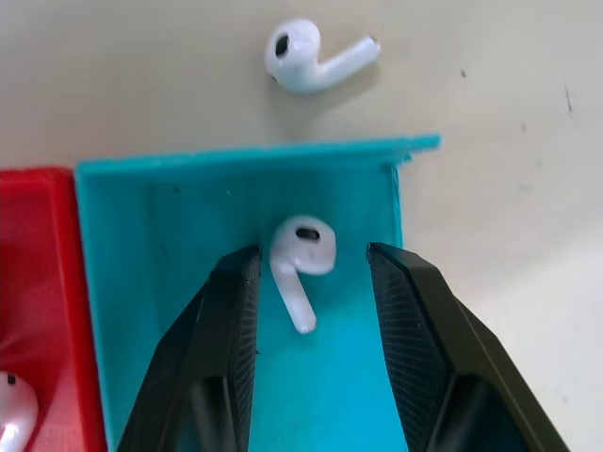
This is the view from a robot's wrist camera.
[request] Please report the distance between the lens and the spot at x=324, y=243. Answer in millimetres. Reply in plain English.
[reply] I'd say 98 millimeters.
[request] Any low teal plastic tray in view?
[reply] yes
[request] Next, the distance between the spot at x=225, y=73 and the spot at x=519, y=185. Answer in millimetres. Reply in plain English.
[reply] It comes to 95 millimeters.
